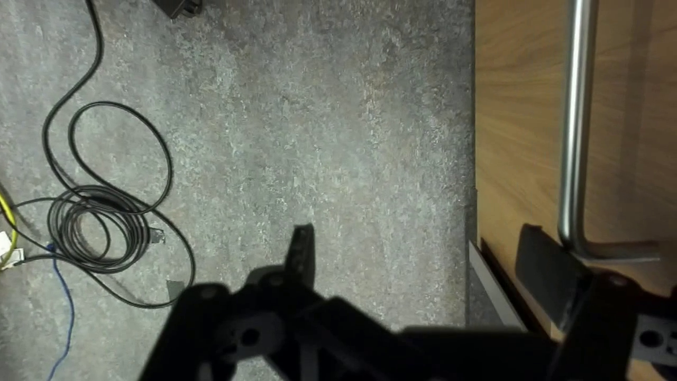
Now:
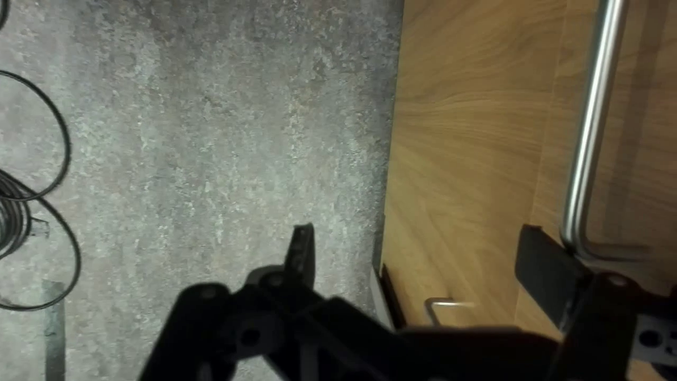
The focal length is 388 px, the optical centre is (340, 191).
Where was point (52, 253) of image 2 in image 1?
[170, 256]
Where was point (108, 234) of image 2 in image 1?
[214, 235]
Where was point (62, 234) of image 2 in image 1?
[176, 239]
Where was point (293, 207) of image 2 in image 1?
[379, 191]
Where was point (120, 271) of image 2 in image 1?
[229, 267]
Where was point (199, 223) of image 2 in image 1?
[292, 216]
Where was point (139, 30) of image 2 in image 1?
[215, 43]
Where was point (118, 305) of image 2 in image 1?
hidden
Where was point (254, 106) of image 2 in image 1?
[330, 98]
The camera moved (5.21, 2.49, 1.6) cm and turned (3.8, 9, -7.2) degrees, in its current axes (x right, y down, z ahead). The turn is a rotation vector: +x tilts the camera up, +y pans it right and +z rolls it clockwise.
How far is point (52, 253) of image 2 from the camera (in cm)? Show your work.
Same point in image 1: (170, 256)
Lens distortion: small
With the camera's turn undone = (170, 256) rotated by (-3.8, -9, 7.2) degrees = (79, 262)
Parallax in x = 79 - 52 = 27 px
Pixels from centre = 79 - 340 = -261 px
Depth = (focal length × move right - pixels from centre × move ahead) / parallax = (388 × 5.21 - (-261) × 1.6) / 27 = (2021.48 - (-417.6)) / 27 = 2439.08 / 27 = 90.3 cm
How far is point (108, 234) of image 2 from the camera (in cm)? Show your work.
Same point in image 1: (214, 235)
Lens distortion: small
With the camera's turn undone = (214, 235) rotated by (-3.8, -9, 7.2) degrees = (134, 244)
Parallax in x = 134 - 108 = 26 px
Pixels from centre = 134 - 340 = -206 px
Depth = (focal length × move right - pixels from centre × move ahead) / parallax = (388 × 5.21 - (-206) × 1.6) / 26 = (2021.48 - (-329.6)) / 26 = 2351.08 / 26 = 90.4 cm
